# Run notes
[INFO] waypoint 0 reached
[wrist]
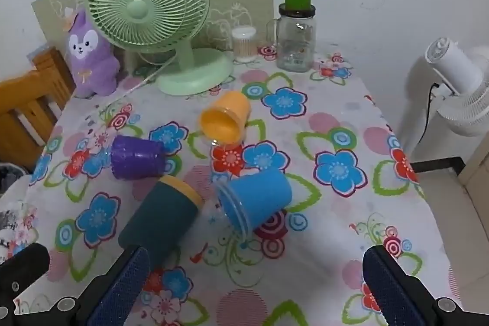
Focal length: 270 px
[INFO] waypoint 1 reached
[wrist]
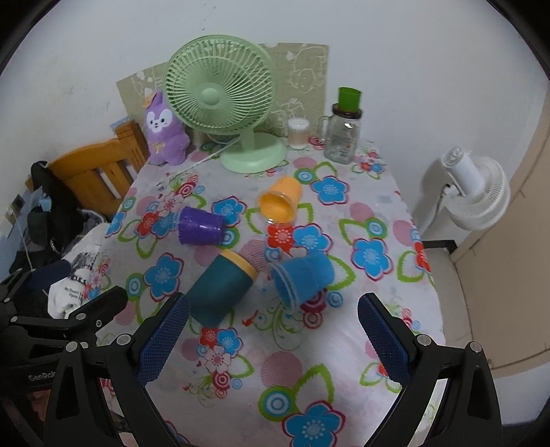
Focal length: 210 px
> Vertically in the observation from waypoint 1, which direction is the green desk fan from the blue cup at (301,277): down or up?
Up.
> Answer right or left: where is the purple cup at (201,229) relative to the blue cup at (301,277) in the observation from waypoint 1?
Left.
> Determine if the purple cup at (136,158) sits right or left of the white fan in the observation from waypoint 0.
Left.
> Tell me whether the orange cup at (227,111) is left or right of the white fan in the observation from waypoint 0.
Left.
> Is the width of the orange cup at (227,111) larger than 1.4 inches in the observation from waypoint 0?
Yes.
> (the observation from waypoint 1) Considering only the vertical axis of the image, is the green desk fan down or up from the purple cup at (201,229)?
Up.
